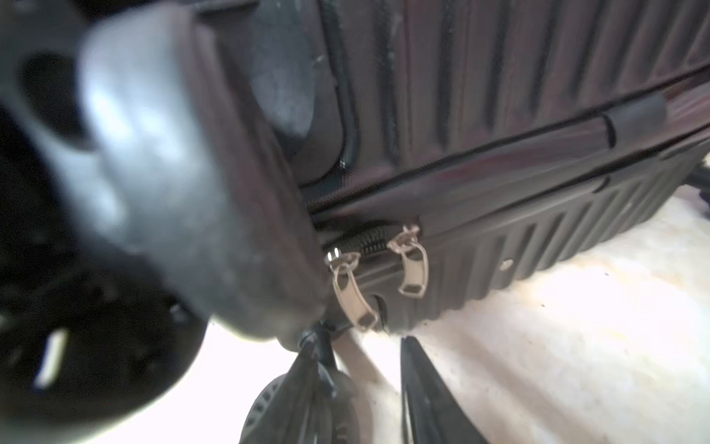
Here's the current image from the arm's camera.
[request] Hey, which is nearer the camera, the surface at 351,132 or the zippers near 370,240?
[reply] the surface at 351,132
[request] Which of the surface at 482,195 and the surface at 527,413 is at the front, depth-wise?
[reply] the surface at 482,195
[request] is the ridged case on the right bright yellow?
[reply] no, it's dark, close to black.
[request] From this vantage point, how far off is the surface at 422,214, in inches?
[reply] about 3.9 inches
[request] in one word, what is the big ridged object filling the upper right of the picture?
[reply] suitcase
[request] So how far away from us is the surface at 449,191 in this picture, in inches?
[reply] about 3.8 inches
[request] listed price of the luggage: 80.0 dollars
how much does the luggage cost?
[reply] the luggage costs 80.0 dollars.
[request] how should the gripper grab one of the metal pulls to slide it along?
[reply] pinch the flat metal tab gently between the fingers and pull it along the line of the track.
